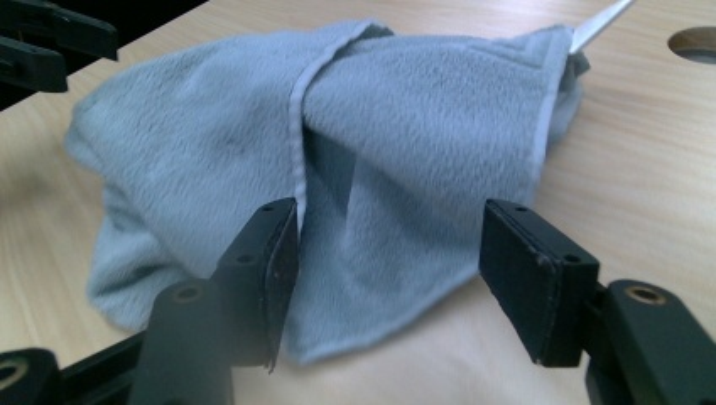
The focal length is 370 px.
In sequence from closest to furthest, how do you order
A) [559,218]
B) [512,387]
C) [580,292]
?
[580,292] → [512,387] → [559,218]

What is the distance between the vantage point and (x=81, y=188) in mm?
298

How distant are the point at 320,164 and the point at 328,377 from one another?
3.98 inches

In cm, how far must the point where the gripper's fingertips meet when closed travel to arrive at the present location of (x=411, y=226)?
6.4

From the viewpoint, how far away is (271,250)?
0.076 metres

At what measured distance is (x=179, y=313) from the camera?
0.060 meters

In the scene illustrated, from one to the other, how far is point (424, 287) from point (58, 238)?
267 mm

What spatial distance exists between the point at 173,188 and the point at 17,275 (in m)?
0.165

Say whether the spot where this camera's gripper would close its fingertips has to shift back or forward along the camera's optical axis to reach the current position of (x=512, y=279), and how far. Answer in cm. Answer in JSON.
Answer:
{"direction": "back", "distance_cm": 2.8}

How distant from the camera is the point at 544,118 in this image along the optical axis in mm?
166

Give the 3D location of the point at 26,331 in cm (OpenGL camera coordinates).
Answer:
(-20.1, -7.9, -22.1)

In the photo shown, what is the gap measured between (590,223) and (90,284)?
0.276 metres

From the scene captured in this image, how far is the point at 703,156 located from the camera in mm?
198

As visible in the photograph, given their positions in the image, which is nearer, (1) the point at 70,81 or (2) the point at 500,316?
(2) the point at 500,316

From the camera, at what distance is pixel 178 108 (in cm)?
20.0

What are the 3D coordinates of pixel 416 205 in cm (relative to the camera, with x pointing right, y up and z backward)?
(2.7, -0.1, -17.1)

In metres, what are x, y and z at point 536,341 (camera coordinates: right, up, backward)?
(0.037, -0.029, -0.075)

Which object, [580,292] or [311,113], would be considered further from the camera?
[311,113]

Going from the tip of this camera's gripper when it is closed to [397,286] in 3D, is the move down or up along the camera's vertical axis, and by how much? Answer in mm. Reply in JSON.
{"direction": "down", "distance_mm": 33}

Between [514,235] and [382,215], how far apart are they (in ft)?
0.303

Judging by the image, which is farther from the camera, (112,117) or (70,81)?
(70,81)

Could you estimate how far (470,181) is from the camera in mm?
154

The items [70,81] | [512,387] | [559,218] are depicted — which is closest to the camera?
[512,387]

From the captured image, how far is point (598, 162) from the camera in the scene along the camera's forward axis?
0.685 feet

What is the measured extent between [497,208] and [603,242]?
12.0 cm

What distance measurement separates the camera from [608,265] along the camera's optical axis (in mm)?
171

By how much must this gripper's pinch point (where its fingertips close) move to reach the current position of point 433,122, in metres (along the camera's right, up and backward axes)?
(0.025, 0.042, -0.051)
